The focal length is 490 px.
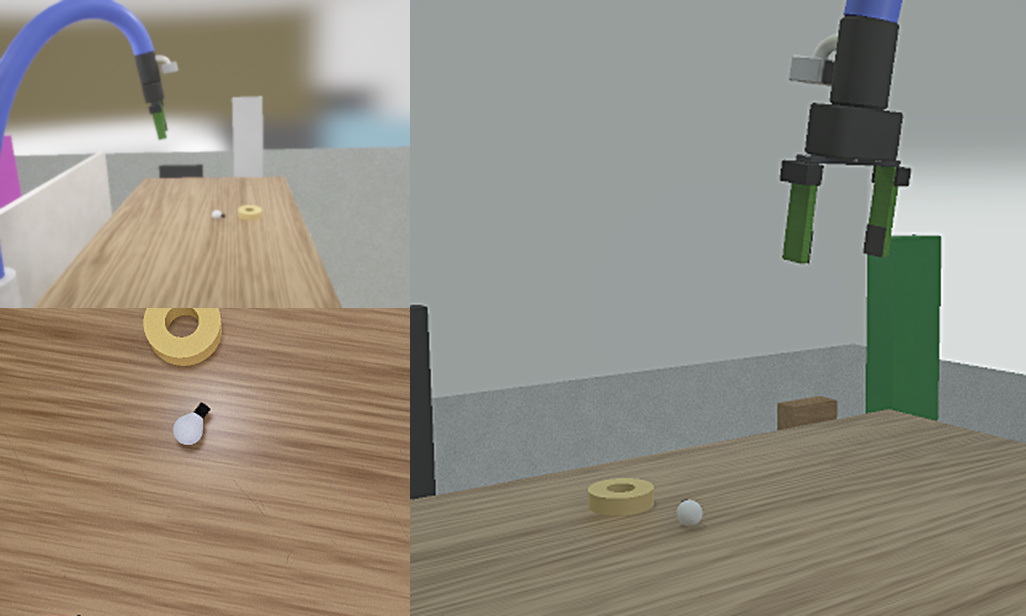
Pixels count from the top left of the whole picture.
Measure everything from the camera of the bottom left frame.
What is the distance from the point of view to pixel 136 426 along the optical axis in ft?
1.501

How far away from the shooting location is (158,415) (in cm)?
45.7

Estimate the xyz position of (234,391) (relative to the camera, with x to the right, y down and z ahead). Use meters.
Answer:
(0.028, -0.066, 0.454)

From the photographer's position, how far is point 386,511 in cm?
41.9

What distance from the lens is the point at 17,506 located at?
1.491 feet

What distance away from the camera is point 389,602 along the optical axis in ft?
1.326

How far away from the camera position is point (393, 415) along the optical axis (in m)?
0.434

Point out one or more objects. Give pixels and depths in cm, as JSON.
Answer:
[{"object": "bulb", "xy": [191, 425], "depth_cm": 42.5}]

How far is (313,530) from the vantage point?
42.2cm

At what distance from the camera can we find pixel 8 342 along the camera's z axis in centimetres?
48.7

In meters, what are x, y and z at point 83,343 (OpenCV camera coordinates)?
(-0.117, -0.114, 0.479)
